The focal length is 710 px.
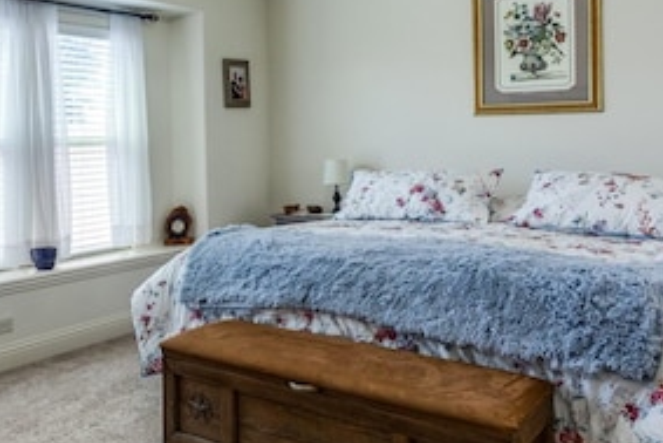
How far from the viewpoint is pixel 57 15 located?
12.6 ft

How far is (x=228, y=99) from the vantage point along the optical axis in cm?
476

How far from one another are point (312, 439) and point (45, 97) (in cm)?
255

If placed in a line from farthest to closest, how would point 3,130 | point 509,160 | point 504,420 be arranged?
point 509,160
point 3,130
point 504,420

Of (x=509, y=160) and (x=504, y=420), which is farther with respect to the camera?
(x=509, y=160)

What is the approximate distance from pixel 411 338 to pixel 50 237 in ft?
7.64

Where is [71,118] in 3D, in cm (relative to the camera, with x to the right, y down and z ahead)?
(-158, -62, 406)

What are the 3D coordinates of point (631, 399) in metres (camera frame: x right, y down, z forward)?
(0.78, 0.46, 2.17)

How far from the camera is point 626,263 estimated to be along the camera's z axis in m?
2.66

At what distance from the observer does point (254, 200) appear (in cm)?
510

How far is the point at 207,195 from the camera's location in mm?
4661

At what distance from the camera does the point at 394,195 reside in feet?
13.5

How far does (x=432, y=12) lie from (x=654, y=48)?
123cm

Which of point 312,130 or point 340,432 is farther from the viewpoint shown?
point 312,130

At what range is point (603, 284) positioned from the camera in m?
2.29

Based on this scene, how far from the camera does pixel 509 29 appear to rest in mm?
4265

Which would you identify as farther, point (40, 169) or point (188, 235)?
point (188, 235)

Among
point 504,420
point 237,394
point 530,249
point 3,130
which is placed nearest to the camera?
point 504,420

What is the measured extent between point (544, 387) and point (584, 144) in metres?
2.29

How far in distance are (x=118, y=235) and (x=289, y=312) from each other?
6.82 feet

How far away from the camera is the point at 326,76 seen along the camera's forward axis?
16.2 ft

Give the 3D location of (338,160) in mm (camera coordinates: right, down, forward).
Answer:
(24, -413, 4718)

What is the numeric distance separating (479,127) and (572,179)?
78 cm
